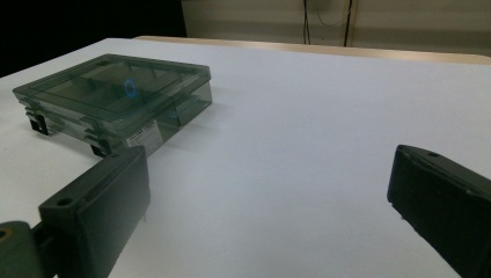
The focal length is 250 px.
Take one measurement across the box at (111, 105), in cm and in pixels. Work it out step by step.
True span ≈ 20.4 cm
Opposite edges: (26, 108), (210, 103)
Apparent span = √((210 - 26)² + (108 - 103)²) = 184 px
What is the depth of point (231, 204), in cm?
18.9
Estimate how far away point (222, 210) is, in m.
0.185
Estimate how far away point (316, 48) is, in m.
0.501
